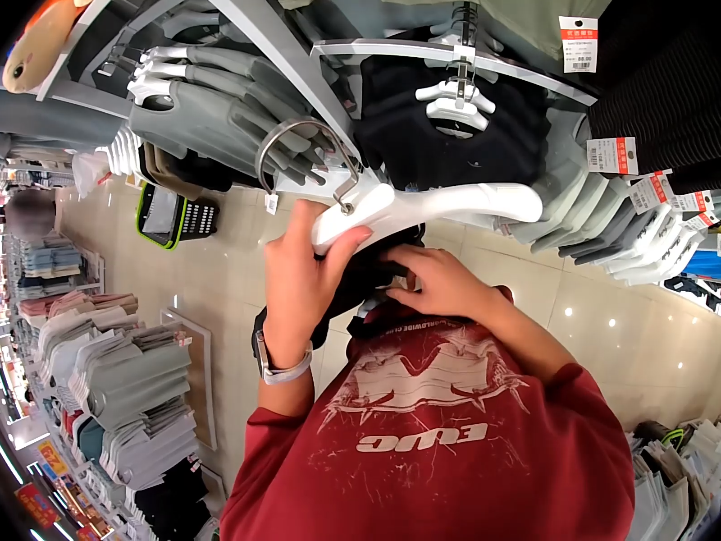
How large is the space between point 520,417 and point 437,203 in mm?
215

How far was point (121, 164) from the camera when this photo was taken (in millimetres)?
871

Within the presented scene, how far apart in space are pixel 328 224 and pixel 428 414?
190 millimetres

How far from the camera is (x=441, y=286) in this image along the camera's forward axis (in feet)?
1.043

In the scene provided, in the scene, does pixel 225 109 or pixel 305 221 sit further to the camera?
pixel 225 109

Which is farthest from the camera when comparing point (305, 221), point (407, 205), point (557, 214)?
point (557, 214)

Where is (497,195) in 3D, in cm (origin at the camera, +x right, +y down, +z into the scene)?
(15.0, -8.3, 26.9)

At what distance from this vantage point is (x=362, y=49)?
38.8cm

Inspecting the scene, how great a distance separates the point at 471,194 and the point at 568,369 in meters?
0.265

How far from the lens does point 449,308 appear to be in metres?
0.319

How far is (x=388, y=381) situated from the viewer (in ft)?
0.929

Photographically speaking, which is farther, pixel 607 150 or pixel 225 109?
pixel 225 109

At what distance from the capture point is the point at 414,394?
0.253 metres

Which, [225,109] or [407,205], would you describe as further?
[225,109]

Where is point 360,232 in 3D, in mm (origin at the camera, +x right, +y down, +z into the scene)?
(0, -29, 210)

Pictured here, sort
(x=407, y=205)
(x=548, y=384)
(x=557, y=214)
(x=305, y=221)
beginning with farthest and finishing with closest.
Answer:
(x=557, y=214)
(x=548, y=384)
(x=407, y=205)
(x=305, y=221)

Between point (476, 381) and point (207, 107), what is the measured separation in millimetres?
589

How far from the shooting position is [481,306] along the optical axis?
1.007 ft

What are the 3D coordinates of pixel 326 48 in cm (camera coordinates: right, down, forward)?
(-6.7, -41.0, 38.5)

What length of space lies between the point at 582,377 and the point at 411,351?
243 millimetres

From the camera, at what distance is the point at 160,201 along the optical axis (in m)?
1.475

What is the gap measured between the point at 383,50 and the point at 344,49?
74mm

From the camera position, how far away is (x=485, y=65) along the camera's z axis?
339 mm
